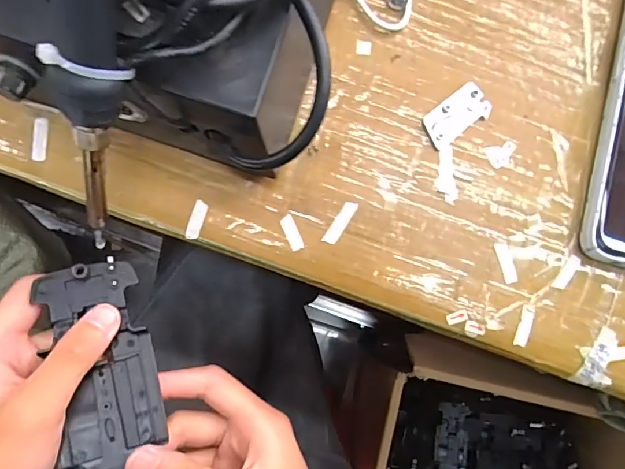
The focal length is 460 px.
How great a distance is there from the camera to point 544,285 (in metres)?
0.225

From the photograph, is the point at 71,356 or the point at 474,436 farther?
the point at 474,436

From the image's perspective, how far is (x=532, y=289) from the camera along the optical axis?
0.738 feet

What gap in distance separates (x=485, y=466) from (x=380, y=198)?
0.613 m

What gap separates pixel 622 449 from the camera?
692mm

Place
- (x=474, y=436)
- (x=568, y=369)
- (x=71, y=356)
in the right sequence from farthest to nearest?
(x=474, y=436), (x=568, y=369), (x=71, y=356)

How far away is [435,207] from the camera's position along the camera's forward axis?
0.744 ft

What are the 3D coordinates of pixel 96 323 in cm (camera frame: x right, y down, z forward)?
(-9.9, 4.1, 21.2)

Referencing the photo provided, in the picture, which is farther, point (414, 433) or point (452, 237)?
point (414, 433)

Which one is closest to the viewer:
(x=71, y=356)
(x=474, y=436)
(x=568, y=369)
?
(x=71, y=356)

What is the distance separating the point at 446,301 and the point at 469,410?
1.857ft

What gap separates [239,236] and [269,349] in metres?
0.230

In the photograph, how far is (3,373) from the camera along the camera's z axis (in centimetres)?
20.3

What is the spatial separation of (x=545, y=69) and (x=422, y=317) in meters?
0.141

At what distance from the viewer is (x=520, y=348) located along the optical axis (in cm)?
22.4

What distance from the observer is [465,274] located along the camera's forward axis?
223 millimetres

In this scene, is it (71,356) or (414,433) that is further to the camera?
(414,433)

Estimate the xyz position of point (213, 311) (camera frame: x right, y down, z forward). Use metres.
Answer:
(-0.088, 0.069, 0.411)

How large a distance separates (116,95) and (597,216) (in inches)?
8.43

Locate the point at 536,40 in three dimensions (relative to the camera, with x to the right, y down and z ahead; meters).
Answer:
(0.114, -0.099, 0.242)

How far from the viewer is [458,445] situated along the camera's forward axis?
69.0cm

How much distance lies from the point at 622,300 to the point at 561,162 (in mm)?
75

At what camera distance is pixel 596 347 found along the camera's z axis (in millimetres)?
223
